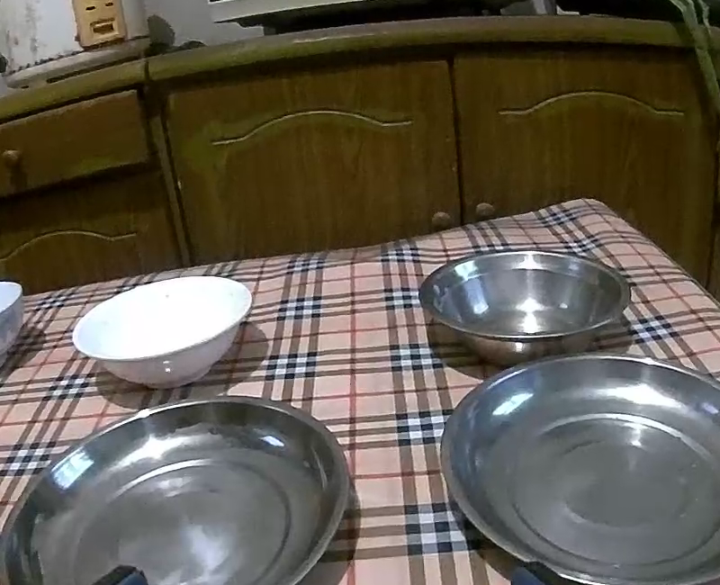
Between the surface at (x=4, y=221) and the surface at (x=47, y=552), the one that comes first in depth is the surface at (x=47, y=552).
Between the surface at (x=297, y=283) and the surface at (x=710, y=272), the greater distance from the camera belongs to the surface at (x=710, y=272).
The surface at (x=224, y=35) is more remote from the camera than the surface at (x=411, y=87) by 0.428 meters.
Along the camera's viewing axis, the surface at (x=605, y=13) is 0.881 meters out.
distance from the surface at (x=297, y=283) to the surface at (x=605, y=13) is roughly 0.623 meters
